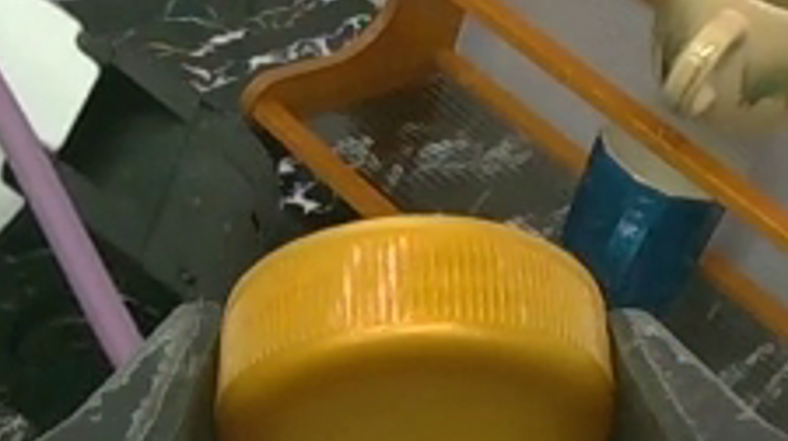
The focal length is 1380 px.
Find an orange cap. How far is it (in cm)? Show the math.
Location: (415, 369)
Edges: (218, 376), (614, 376)
Size in pixels = 614 - 218 = 396 px
Real size ≈ 3.6 cm
Distance from the camera = focal length · real size / size in pixels = 1380 · 3.6 / 396 = 12.5 cm
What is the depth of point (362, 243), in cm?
12.1
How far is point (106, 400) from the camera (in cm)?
11.2
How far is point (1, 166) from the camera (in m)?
0.276
